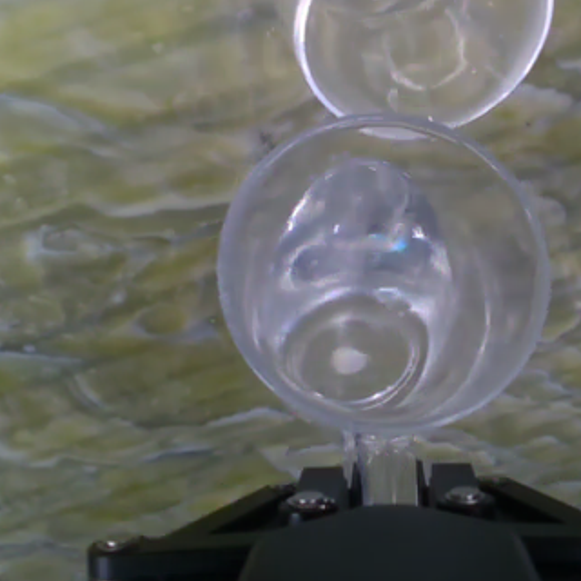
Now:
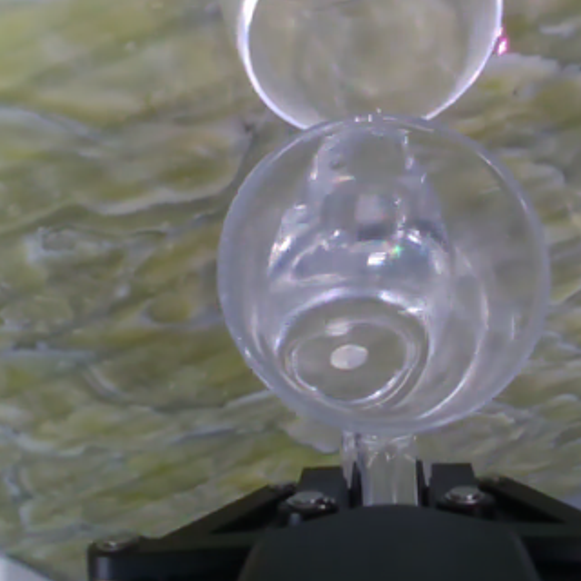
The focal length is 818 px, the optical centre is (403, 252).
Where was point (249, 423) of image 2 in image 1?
[229, 445]
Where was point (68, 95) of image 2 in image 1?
[89, 91]
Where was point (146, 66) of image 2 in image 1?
[170, 68]
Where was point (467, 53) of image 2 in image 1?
[509, 66]
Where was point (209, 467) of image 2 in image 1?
[184, 489]
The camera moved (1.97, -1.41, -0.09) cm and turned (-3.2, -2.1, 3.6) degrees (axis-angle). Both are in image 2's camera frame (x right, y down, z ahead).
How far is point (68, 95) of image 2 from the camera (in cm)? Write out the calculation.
Same point in image 1: (89, 91)
Lens distortion: small
With the camera's turn undone = (89, 91) rotated by (3.2, 2.1, -3.6) degrees = (109, 65)
Parallax in x = 109 - 68 = 41 px
Pixels from centre = 109 - 403 = -294 px
Depth = (focal length * move right - pixels from centre * move ahead) / parallax = (818 * 1.97 - (-294) * (-0.09)) / 41 = (1611.46 - 26.46) / 41 = 1585 / 41 = 38.7 cm
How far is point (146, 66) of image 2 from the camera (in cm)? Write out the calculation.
Same point in image 1: (170, 68)
Lens distortion: small
With the camera's turn undone = (170, 68) rotated by (3.2, 2.1, -3.6) degrees = (187, 36)
Parallax in x = 187 - 146 = 41 px
Pixels from centre = 187 - 403 = -216 px
Depth = (focal length * move right - pixels from centre * move ahead) / parallax = (818 * 1.97 - (-216) * (-0.09)) / 41 = (1611.46 - 19.44) / 41 = 1592.02 / 41 = 38.8 cm
